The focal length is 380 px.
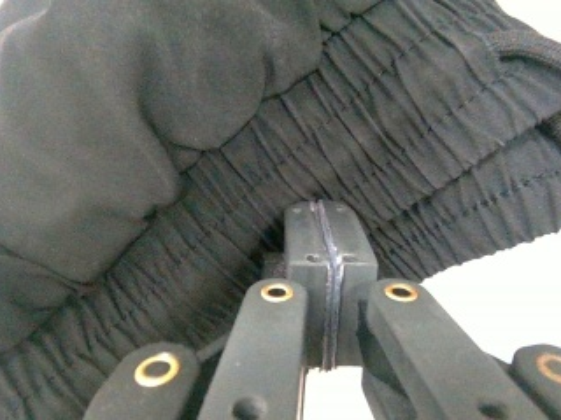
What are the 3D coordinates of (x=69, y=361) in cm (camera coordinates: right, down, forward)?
(-5.7, 4.1, 10.1)

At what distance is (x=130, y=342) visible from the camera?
10.1 cm

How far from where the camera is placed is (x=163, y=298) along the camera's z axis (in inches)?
3.98

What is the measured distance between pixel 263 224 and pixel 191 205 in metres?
0.020

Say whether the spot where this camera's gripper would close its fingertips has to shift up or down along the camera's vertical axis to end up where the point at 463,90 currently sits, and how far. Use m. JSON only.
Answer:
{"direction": "up", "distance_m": 0.041}

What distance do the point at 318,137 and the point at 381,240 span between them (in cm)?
3.2

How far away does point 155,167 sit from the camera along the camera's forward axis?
9.2 cm

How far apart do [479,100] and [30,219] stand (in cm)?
12.0

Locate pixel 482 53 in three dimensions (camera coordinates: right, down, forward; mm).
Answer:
(52, -40, 97)

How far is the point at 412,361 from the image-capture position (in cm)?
5.4

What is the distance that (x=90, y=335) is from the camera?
102mm

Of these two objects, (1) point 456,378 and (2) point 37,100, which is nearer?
(1) point 456,378

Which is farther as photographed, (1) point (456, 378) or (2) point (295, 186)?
(2) point (295, 186)

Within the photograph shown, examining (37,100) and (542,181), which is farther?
(542,181)

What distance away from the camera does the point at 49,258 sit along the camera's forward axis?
0.311ft

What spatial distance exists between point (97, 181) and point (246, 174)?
0.119 ft

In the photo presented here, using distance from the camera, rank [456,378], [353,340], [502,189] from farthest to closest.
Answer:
[502,189], [353,340], [456,378]

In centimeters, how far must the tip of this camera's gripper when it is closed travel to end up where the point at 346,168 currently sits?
2.6

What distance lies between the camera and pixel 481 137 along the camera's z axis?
11.0 cm

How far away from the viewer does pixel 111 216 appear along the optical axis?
0.096 m

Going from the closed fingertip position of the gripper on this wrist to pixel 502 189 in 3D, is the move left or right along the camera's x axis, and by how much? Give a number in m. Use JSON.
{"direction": "right", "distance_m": 0.053}

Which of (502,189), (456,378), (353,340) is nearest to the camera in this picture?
(456,378)

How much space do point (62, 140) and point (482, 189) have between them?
10.6 centimetres

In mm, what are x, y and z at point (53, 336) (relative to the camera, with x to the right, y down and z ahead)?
(-62, 34, 102)

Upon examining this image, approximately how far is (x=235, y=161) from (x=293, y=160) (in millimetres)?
15

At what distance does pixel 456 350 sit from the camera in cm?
5.5

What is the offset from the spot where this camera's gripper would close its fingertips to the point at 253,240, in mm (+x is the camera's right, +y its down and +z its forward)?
(-16, 1, -13)
